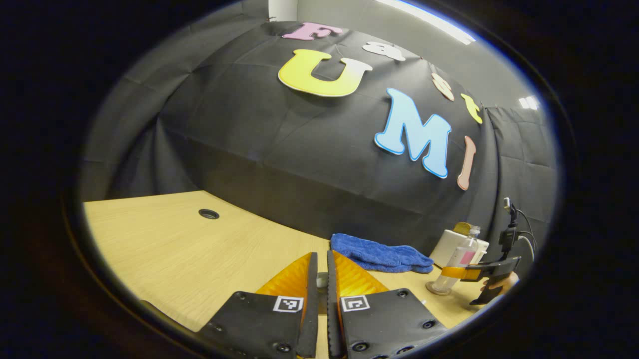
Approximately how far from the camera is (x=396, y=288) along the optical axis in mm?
248

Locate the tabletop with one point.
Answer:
(164, 244)

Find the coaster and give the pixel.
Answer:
[438, 289]

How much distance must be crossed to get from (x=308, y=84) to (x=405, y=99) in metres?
0.399

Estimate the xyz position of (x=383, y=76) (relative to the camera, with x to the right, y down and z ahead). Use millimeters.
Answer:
(277, -538, 511)

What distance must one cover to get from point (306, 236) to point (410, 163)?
1.474 ft

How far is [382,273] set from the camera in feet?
1.060

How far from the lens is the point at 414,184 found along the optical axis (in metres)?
0.502

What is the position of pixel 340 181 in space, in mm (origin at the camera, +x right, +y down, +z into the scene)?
(62, -9, 480)

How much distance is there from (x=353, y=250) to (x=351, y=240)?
0.112m

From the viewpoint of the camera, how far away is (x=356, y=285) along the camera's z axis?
79 mm

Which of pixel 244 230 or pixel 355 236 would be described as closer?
pixel 244 230

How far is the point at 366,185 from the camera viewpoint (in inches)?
19.19

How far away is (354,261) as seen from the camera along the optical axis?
33.9 cm

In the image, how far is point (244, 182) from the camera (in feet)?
1.516

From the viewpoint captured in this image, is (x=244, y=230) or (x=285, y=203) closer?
(x=244, y=230)

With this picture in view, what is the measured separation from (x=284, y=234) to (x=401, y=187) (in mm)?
412

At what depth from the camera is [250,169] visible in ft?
1.501
